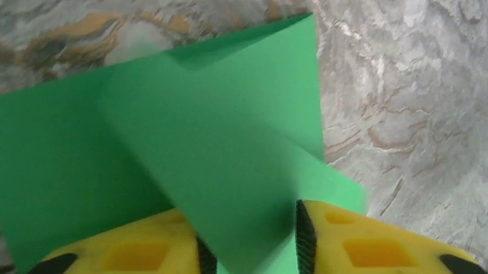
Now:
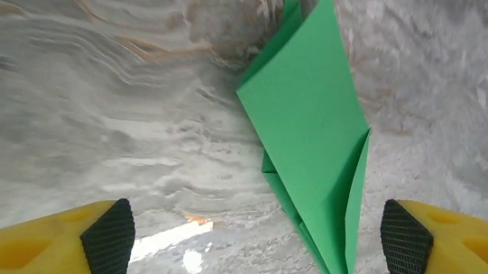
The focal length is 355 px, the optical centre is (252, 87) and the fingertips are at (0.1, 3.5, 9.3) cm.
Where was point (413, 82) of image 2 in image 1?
[454, 93]
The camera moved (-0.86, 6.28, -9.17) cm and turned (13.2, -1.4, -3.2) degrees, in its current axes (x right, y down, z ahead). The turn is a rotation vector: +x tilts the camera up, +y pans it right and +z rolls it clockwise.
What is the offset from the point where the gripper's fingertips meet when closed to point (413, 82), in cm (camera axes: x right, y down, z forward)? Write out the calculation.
Match in image 1: (454, 93)
Lens distortion: small
Corrected for the turn = (454, 93) rotated by (-13.2, 1.4, 3.2) degrees = (470, 190)
Disparity in y = 190 - 82 = 108 px
Pixels from centre = 190 - 87 = 103 px
Depth = (focal length × move down - pixels from centre × move ahead) / disparity = (355 × 6.28 - 103 × (-9.17)) / 108 = (2229.4 - (-944.51)) / 108 = 3173.91 / 108 = 29.4 cm
Right of the camera = (x - centre x) × depth / focal length = (413 - 252) × 29.4 / 355 = 13.3 cm
Down from the camera = (y - centre y) × depth / focal length = (82 - 87) × 29.4 / 355 = -0.4 cm
Offset = (right, down, depth) - fingertips = (13.3, -0.4, 29.4) - (0.1, 3.5, 9.3) = (13.2, -3.9, 20.1) cm
Would the fingertips close on that exact spot? no
